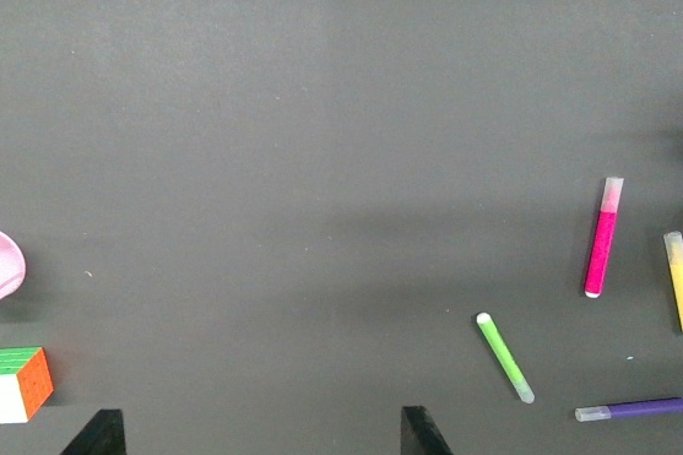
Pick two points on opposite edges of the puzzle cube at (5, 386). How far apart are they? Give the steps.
Physical span ≈ 8.3 cm
Endpoints: (4, 348), (7, 422)
Span in the image = sqrt((7 - 4)^2 + (422 - 348)^2) = 74 px
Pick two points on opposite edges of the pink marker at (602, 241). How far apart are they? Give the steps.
Physical span ≈ 13.1 cm
Endpoints: (591, 297), (615, 177)
Span in the image = sqrt((615 - 591)^2 + (297 - 177)^2) = 122 px
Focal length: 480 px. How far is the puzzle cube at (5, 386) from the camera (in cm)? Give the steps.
Distance from the camera = focal length * physical span / span in the image = 480 * 8.3 / 74 = 53.8 cm
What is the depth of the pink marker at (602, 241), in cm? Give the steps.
Distance from the camera = focal length * physical span / span in the image = 480 * 13.1 / 122 = 51.5 cm
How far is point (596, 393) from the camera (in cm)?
56.7
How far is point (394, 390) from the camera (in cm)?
56.6
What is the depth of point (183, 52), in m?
0.452
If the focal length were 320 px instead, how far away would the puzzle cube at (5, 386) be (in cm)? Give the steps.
Distance from the camera = focal length * physical span / span in the image = 320 * 8.3 / 74 = 35.9 cm
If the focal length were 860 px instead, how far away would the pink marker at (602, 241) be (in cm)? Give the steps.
Distance from the camera = focal length * physical span / span in the image = 860 * 13.1 / 122 = 92.3 cm
